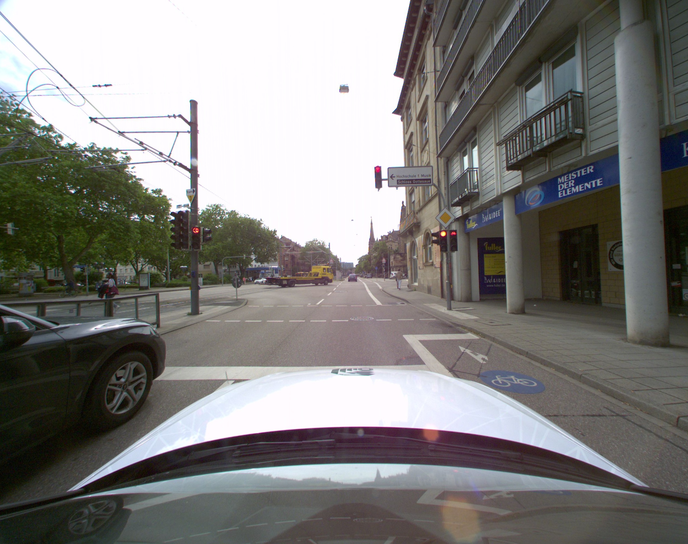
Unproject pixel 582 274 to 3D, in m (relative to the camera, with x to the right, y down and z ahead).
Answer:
(9.44, 0.15, 10.39)

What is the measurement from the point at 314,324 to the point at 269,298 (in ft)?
33.1

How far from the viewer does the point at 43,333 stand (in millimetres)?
1924

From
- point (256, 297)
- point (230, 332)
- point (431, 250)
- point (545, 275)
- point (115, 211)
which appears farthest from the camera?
point (115, 211)

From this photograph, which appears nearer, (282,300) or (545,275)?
(545,275)

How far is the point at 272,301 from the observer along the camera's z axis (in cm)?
1462

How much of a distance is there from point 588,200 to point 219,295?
2175cm

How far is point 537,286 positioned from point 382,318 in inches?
339

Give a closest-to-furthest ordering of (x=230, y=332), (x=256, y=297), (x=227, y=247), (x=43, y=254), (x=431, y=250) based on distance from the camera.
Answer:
(x=230, y=332) → (x=431, y=250) → (x=256, y=297) → (x=43, y=254) → (x=227, y=247)

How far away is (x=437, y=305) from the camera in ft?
36.9

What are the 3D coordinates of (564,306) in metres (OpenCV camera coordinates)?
(7.82, 1.28, 9.33)

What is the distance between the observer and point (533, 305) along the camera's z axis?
9.80 meters

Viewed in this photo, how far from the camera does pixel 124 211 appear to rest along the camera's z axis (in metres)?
31.3

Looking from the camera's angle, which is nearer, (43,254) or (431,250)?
(431,250)

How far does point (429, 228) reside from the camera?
15.5 meters

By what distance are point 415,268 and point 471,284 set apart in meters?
8.86

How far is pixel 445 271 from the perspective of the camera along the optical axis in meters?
13.1

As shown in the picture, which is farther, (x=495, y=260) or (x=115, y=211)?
(x=115, y=211)

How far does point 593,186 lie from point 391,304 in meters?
8.24

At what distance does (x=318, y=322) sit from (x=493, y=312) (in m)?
5.91

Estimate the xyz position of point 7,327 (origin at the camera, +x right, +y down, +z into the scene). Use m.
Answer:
(-2.37, 0.39, 1.78)

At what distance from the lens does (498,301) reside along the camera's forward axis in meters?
11.3

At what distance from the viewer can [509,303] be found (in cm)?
846
